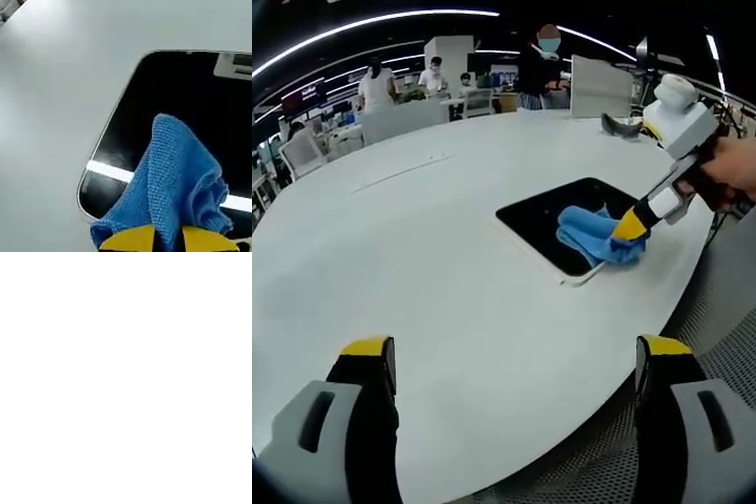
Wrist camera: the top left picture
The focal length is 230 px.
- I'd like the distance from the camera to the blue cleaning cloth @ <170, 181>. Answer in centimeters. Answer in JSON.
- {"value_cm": 11.0}
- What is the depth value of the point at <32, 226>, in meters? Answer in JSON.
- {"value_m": 0.188}
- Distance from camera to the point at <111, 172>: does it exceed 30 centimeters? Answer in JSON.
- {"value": false}
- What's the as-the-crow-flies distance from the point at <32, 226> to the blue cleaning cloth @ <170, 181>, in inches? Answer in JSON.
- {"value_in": 5.9}
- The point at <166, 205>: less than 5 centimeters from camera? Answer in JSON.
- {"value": false}
